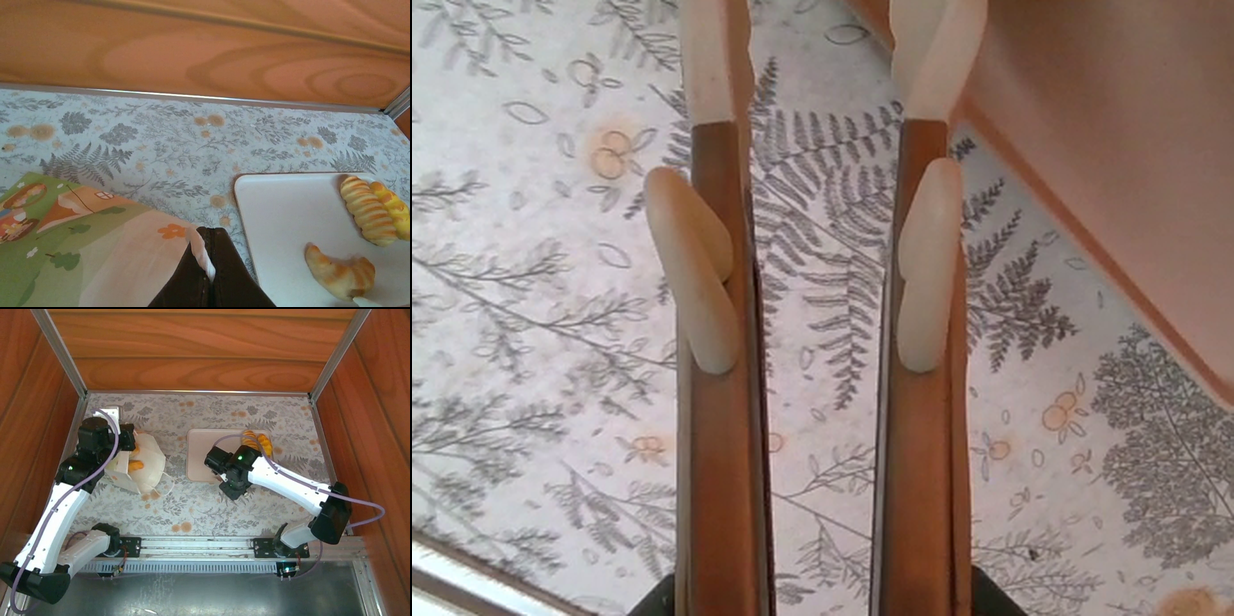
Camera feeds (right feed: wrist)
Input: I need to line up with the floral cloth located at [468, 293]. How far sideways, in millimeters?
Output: 101 mm left.
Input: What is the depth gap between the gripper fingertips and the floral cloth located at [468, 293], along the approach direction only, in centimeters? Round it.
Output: 12 cm.
